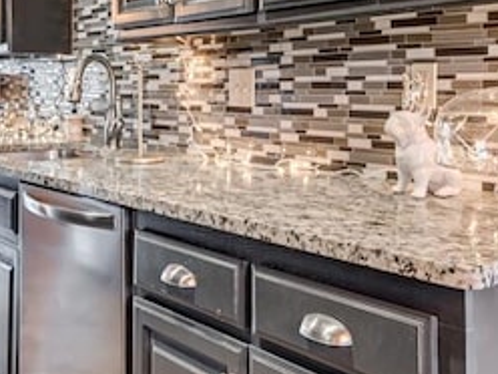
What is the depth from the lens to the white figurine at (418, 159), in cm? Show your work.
Edge pixels: (416, 113), (416, 198)
Actual size across the line of sight ≈ 18.6 cm
Size in pixels = 198 − 113 = 85 px
Focal length ≈ 680 px
Depth = focal length × actual size / size in pixels = 680 × 18.6 / 85 = 148.8 cm
